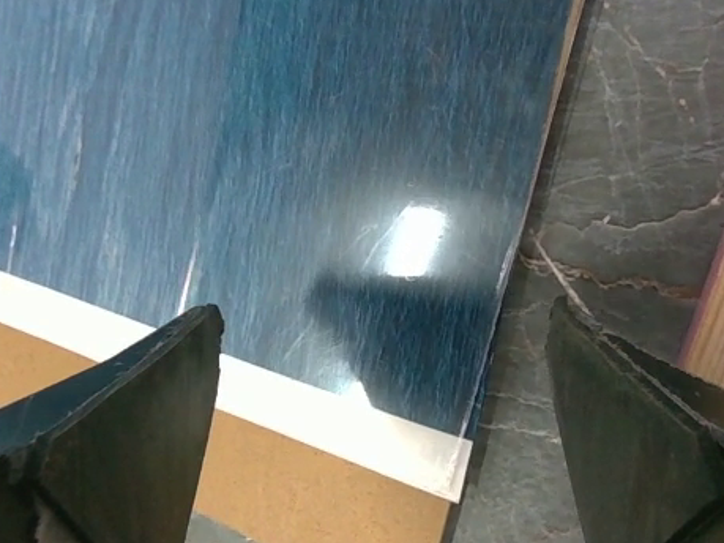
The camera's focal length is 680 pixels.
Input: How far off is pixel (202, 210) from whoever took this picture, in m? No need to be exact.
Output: 0.19
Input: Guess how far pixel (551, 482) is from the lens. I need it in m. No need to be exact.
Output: 0.16
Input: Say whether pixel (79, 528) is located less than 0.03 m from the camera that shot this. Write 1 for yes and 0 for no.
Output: 0
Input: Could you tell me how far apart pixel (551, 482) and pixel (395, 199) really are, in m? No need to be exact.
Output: 0.08
